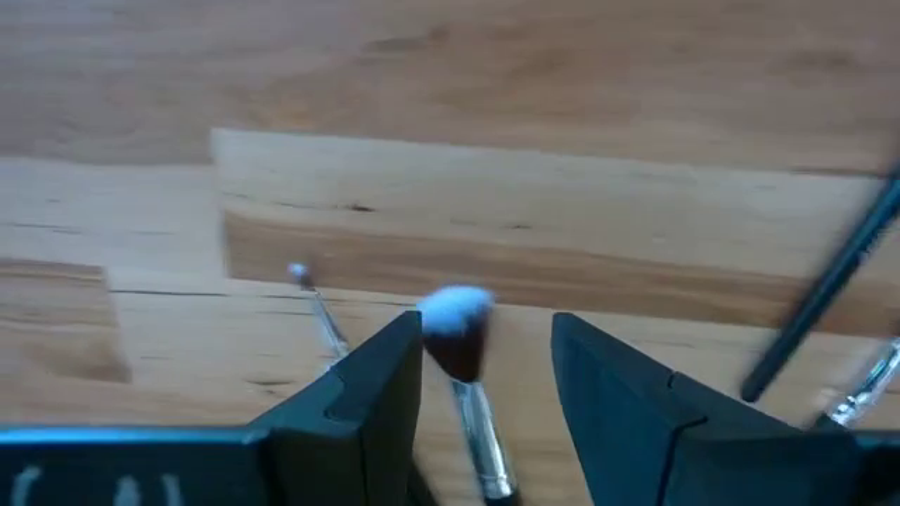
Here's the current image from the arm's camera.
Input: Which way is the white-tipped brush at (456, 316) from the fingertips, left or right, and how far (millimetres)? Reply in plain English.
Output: Close to 9 mm left.
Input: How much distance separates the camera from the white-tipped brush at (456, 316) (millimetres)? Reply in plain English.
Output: About 133 mm from the camera.
